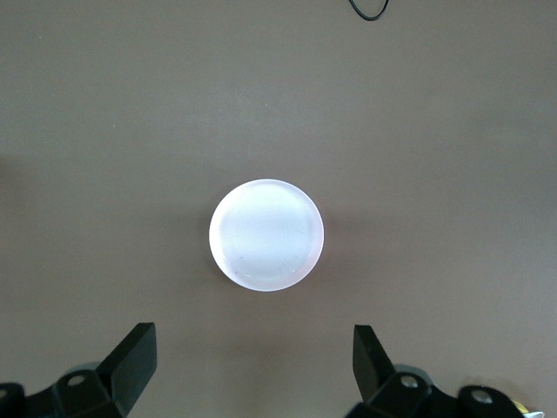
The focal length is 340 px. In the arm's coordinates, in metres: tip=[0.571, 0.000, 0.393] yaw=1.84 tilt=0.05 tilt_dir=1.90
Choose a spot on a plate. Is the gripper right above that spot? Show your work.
Plate: pixel (265, 230)
Spot straight below the gripper: (260, 219)
Offset right in the picture ≈ 0.009 m
Offset up in the picture ≈ -0.018 m
Picture right, in the arm's axes = (cos(yaw), sin(yaw)) = (cos(1.84), sin(1.84)) = (-0.266, 0.964)
Picture up, in the arm's axes = (-sin(yaw), cos(yaw)) = (-0.964, -0.266)
Move = offset right × picture right + offset up × picture up = 0.009 × (-0.266, 0.964) + (-0.018) × (-0.964, -0.266) = (0.015, 0.013) m
Goal = tip + move = (0.571, 0.000) + (0.015, 0.013) = (0.586, 0.013) m
Distance to move = √(0.015² + 0.013²) = 0.01985 m
Lined up (within 0.02 m)? 0.01985 < 0.02, so yes
